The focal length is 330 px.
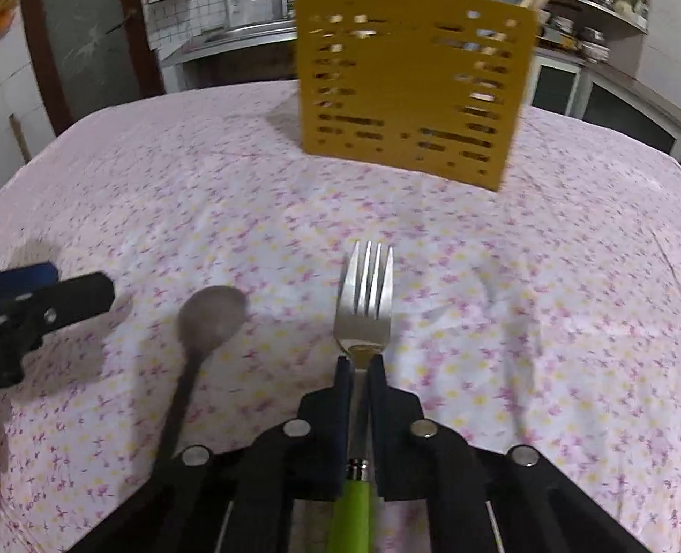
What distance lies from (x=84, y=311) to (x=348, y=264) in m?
0.128

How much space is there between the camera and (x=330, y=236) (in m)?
0.179

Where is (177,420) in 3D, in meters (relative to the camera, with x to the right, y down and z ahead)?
(-0.069, 0.059, 0.116)

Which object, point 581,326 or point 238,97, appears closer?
point 581,326

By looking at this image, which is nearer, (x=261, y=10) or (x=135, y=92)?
(x=261, y=10)

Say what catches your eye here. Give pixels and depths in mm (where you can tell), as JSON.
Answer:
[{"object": "lime-green plastic handle", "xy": [346, 550]}, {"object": "dull grey metal spoon", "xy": [211, 315], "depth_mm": 150}, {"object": "perforated mustard-yellow utensil holder", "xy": [410, 83], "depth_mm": 178}]

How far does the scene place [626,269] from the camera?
154 millimetres

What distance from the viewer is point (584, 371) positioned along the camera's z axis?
0.385 ft

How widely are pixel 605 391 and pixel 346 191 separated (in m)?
0.187

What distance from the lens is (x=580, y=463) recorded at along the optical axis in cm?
9.2

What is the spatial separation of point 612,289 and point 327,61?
0.230 m

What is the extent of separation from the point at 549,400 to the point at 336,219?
14.6 cm

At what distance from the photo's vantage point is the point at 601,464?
0.292 feet

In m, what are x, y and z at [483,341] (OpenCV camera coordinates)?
(0.063, 0.029, 0.134)

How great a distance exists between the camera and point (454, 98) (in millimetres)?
174

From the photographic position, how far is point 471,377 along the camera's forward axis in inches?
4.88

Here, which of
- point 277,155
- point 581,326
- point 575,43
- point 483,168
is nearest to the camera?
point 581,326

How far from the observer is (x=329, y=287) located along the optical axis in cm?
15.7
